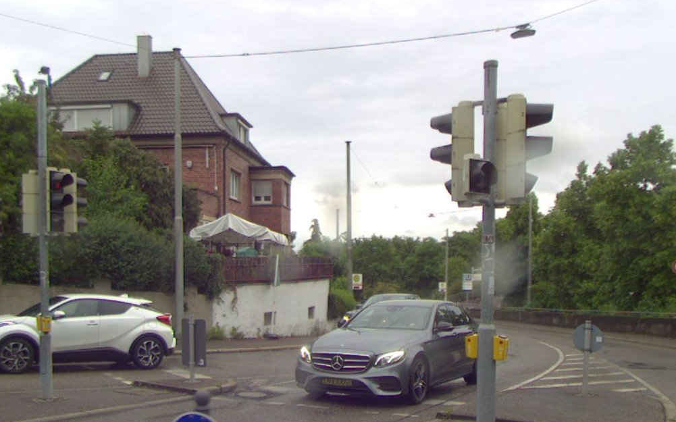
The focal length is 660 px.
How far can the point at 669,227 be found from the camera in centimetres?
3290

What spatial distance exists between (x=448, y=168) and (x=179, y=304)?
1634 centimetres

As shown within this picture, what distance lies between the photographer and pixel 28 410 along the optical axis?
8469 millimetres

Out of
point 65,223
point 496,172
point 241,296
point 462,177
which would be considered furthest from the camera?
point 241,296

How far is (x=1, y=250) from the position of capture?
17.8 metres

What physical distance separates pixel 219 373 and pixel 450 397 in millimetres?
5244

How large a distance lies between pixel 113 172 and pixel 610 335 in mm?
21076

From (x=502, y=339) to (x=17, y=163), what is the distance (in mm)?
16222

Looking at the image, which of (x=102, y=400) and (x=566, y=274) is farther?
(x=566, y=274)

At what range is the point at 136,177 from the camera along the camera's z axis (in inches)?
943

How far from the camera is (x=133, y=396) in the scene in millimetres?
9963

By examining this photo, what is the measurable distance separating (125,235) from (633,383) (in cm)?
1410

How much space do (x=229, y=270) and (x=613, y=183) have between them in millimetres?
20386

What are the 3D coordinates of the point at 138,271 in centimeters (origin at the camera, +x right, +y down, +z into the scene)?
(-622, 178, 2015)

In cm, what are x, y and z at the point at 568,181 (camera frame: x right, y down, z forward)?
(1442, -170, 4356)

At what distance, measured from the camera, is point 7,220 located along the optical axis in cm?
1816

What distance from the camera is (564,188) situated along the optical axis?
42.9 metres

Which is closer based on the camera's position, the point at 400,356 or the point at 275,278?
the point at 400,356

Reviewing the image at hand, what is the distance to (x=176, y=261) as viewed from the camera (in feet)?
68.6

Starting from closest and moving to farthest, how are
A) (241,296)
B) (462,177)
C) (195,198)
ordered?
(462,177) → (241,296) → (195,198)

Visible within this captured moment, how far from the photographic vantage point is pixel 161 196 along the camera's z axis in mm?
24959

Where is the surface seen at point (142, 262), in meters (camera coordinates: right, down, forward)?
(-6.07, 1.53, 20.15)

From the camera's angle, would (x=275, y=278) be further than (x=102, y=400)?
Yes
